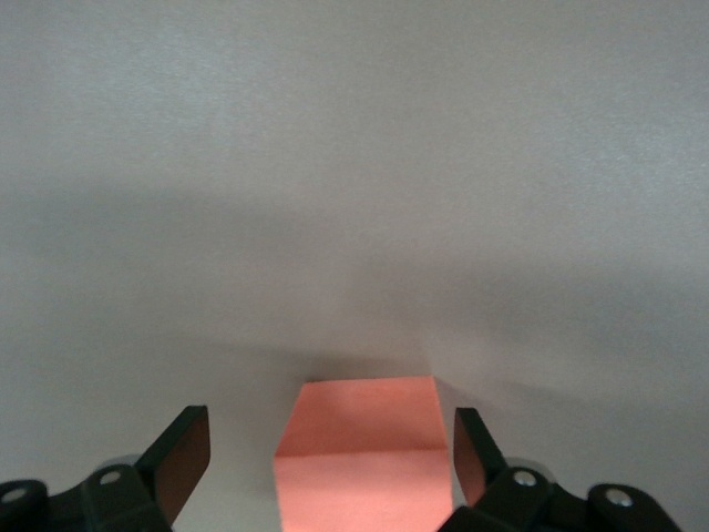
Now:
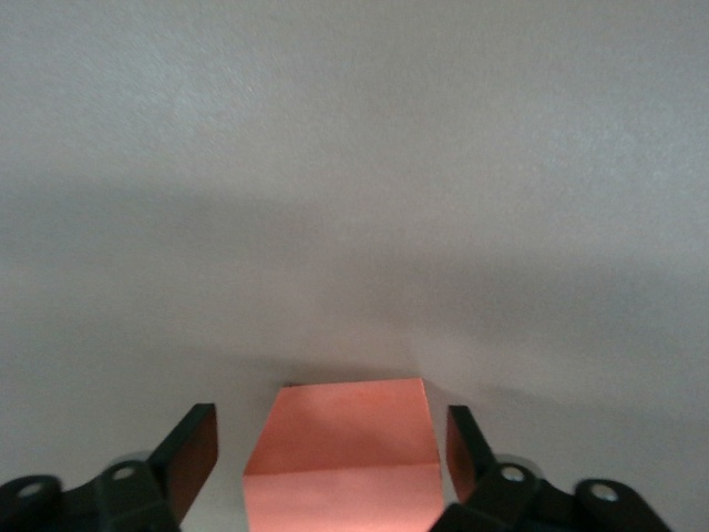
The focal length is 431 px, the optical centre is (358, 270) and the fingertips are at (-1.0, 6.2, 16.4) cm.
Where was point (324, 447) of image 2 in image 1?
[345, 434]
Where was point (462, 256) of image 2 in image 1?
[470, 265]
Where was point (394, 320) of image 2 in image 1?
[408, 322]
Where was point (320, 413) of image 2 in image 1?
[341, 406]
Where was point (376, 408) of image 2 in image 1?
[391, 401]
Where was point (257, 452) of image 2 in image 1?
[286, 437]
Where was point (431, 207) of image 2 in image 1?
[442, 220]
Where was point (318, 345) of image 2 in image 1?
[338, 344]
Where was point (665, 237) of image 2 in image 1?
[658, 249]
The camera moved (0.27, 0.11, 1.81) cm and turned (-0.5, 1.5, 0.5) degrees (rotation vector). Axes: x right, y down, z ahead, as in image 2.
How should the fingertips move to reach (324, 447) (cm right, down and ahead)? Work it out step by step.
Match in image 1: (345, 434)
Lens distortion: small
With the camera's turn undone = (345, 434) rotated by (0.5, -1.5, -0.5) degrees = (335, 430)
Disparity in y = 430 - 447 = -17 px
Pixels from centre = 430 - 270 = 160 px
Depth = (focal length * move down - pixels from centre * move ahead) / disparity = (431 * 0.11 - 160 * 1.81) / (-17) = (47.41 - 289.6) / (-17) = -242.19 / (-17) = 14.2 cm
Right of the camera = (x - centre x) * depth / focal length = (324 - 358) * 14.2 / 431 = -1.1 cm
Down from the camera = (y - centre y) * depth / focal length = (447 - 270) * 14.2 / 431 = 5.8 cm
Offset = (right, down, depth) - fingertips = (-1.1, 5.8, 14.2) - (-1.0, 6.2, 16.4) = (-0.1, -0.4, -2.2) cm
Between the fingers? yes
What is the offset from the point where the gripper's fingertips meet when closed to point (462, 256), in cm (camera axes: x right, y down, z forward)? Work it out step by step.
Match in image 1: (470, 265)
Lens distortion: small
With the camera's turn undone = (470, 265) rotated by (0.5, -1.5, -0.5) degrees = (458, 260)
Disparity in x = 458 - 462 = -4 px, too small to triangulate
Estimated depth ≈ 17.5 cm
Right of the camera = (x - centre x) * depth / focal length = (462 - 358) * 17.5 / 431 = 4.2 cm
Down from the camera = (y - centre y) * depth / focal length = (256 - 270) * 17.5 / 431 = -0.6 cm
Offset = (right, down, depth) - fingertips = (4.2, -0.6, 17.5) - (-1.0, 6.2, 16.4) = (5.2, -6.8, 1.1) cm
Between the fingers? no
